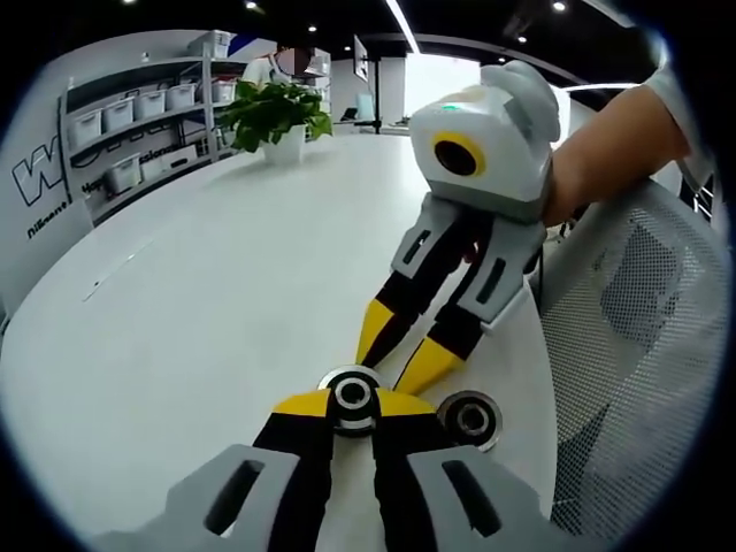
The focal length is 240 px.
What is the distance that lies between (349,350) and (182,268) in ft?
0.797

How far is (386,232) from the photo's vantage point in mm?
312

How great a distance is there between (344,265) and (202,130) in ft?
9.714

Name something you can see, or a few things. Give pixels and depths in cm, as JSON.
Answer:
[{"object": "wheel", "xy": [352, 395], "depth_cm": 12.9}]

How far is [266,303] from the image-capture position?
20.7 centimetres

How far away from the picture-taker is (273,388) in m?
0.144

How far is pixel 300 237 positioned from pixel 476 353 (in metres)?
0.241

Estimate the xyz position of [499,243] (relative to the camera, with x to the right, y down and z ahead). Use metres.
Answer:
(0.075, -0.020, 0.118)

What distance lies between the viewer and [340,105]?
14.360ft

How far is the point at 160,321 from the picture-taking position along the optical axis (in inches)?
7.02

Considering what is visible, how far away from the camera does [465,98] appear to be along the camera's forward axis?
8.2 centimetres

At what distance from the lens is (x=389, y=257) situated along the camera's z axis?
10.51 inches

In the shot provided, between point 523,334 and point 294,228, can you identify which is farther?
point 294,228

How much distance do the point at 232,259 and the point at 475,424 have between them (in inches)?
11.36

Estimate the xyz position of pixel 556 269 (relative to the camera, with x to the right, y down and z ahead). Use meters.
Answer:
(0.219, -0.012, 0.213)

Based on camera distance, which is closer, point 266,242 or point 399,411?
point 399,411

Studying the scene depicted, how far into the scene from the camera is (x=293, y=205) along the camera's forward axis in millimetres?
392

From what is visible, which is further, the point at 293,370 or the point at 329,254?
the point at 329,254
